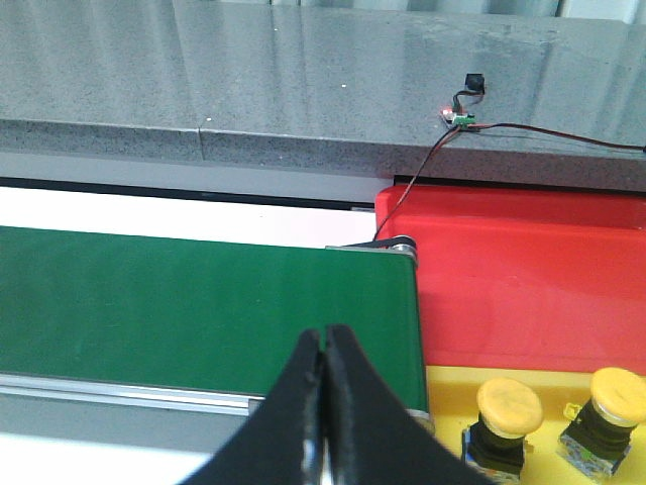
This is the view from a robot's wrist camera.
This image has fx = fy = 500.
1. which one is more distant point x=432, y=169 or point x=417, y=21
point x=417, y=21
2. Which one is more distant from the lens: point x=421, y=22 or point x=86, y=100?
point x=421, y=22
3. I need to know which of point x=160, y=315 and point x=425, y=95 is farther from the camera.
point x=425, y=95
4. Using depth, how far is point x=291, y=294 from point x=425, y=95, in m? Digits only.
0.380
5. Compute the norm of the vector from point x=432, y=169 to point x=160, y=315. (Unit: m) Digits only.
0.327
6. How far does point x=291, y=294 lie from the point of view of this shot, in m? Digits only.
0.380
7. I want to know how far point x=417, y=21 is from point x=86, y=100. (Unit: m) Digits only.
0.635
